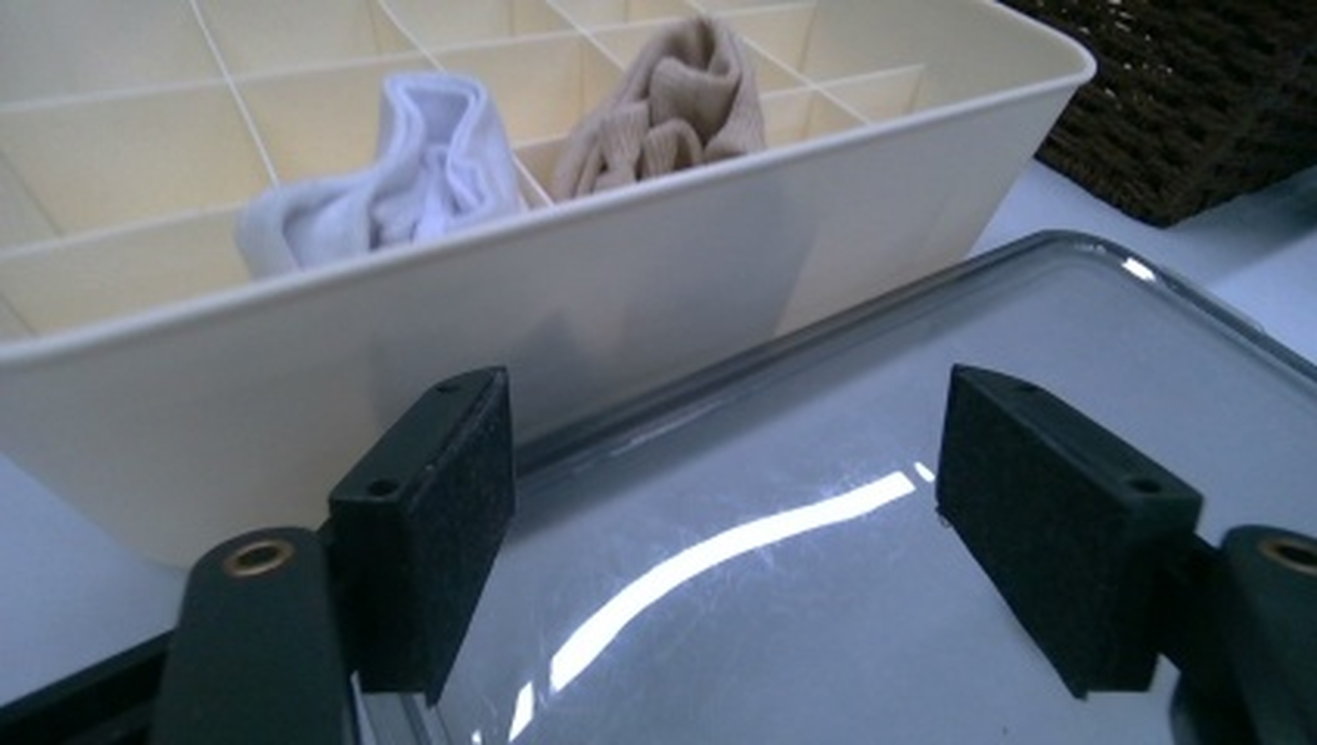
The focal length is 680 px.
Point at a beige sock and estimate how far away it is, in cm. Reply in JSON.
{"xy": [678, 119], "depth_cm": 15.8}
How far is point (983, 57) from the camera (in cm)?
23.5
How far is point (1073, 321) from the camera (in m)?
0.238
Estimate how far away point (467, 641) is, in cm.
14.1
